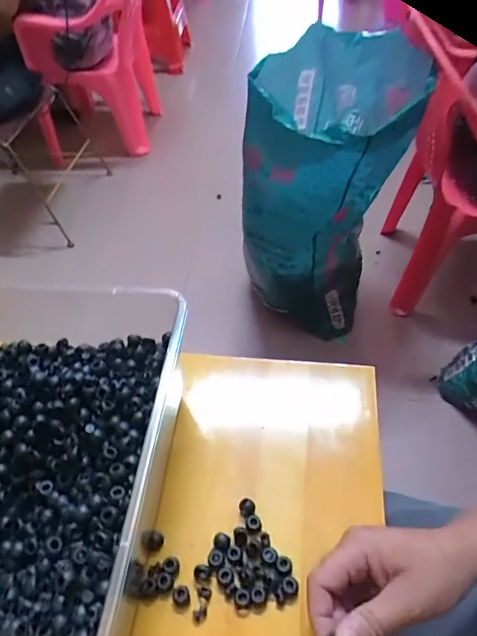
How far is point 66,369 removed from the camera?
0.474 m

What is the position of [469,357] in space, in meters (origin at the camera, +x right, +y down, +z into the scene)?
(0.487, 0.082, 1.000)

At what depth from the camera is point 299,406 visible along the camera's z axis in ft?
1.875

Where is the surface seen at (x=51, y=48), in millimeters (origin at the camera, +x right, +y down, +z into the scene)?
(-585, -846, 1488)

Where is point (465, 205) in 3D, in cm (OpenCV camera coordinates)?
(46.9, -23.2, 98.3)

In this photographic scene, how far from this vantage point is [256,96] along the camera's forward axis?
777 millimetres

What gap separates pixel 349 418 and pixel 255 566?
0.220 metres

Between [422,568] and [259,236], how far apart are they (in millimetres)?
748

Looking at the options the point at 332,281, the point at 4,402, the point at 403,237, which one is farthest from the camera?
the point at 403,237

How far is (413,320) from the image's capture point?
127.7 cm

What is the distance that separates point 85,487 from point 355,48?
2.974 feet

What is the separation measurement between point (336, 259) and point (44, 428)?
2.462 feet

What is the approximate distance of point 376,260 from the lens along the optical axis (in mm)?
1353

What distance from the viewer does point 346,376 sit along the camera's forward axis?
56.1cm

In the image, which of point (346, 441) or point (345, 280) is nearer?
point (346, 441)

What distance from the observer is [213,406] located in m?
0.559

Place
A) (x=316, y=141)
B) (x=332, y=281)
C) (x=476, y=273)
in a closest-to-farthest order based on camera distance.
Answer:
(x=316, y=141) → (x=332, y=281) → (x=476, y=273)

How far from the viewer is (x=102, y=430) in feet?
1.439

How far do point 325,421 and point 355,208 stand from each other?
1.644 feet

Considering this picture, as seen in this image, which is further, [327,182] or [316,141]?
[327,182]

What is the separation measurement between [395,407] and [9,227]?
1.260 m

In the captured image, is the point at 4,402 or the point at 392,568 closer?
the point at 392,568

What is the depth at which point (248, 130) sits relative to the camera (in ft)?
2.721
